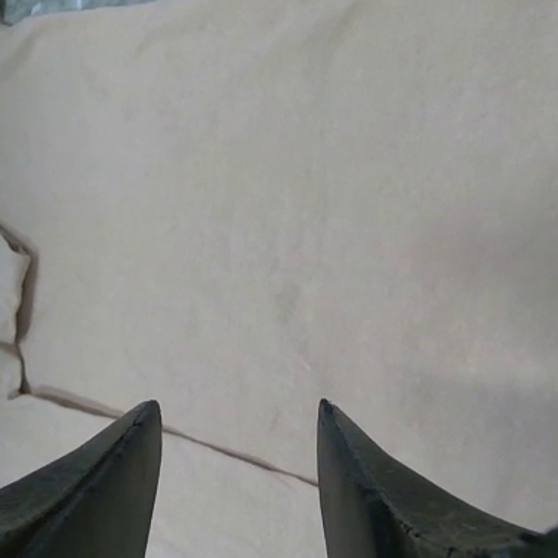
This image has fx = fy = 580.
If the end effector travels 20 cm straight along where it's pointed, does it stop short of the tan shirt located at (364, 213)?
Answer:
No
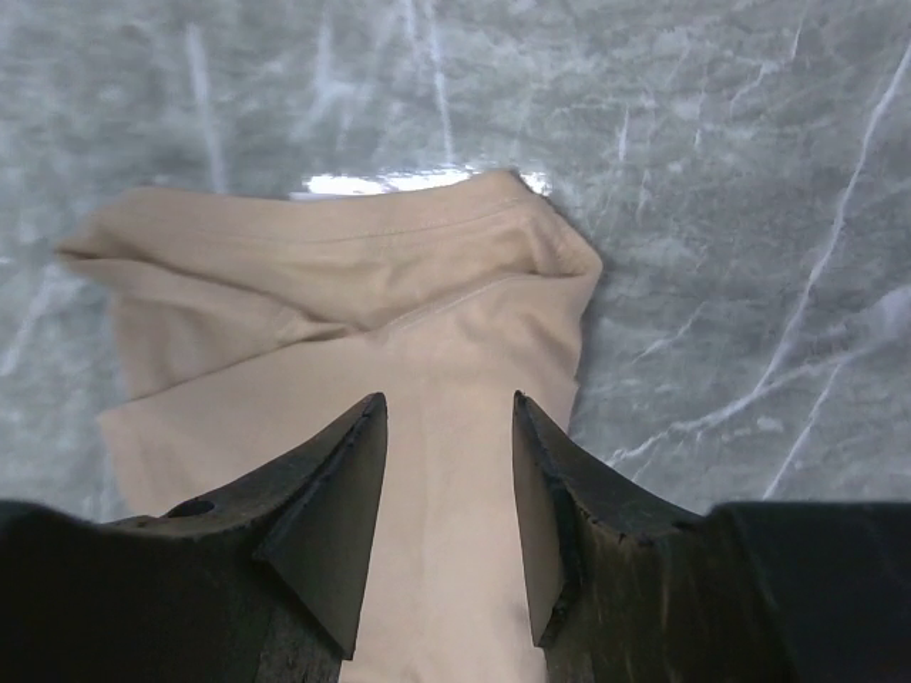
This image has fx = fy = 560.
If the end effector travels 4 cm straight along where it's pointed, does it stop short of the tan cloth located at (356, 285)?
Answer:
Yes
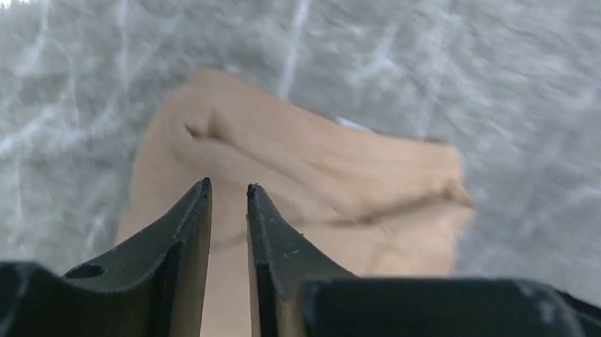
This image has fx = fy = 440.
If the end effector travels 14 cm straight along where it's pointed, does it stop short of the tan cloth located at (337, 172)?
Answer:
No
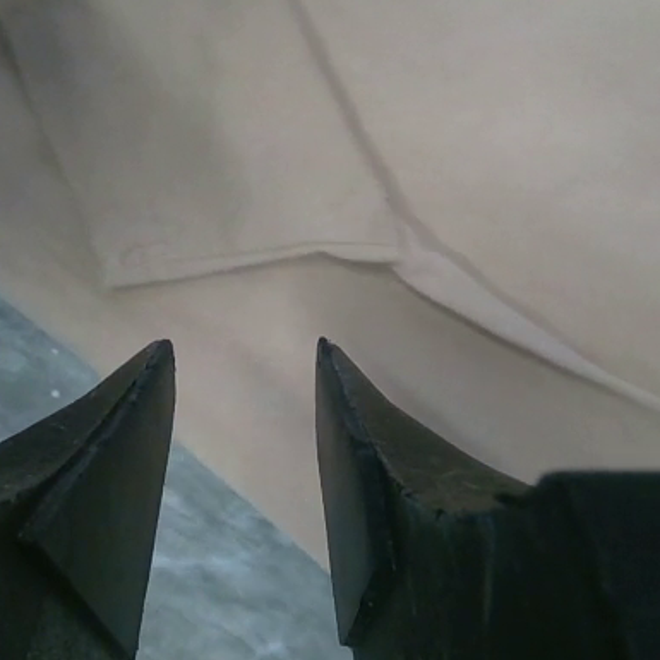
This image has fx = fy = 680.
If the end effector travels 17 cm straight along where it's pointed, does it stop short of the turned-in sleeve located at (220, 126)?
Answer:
No
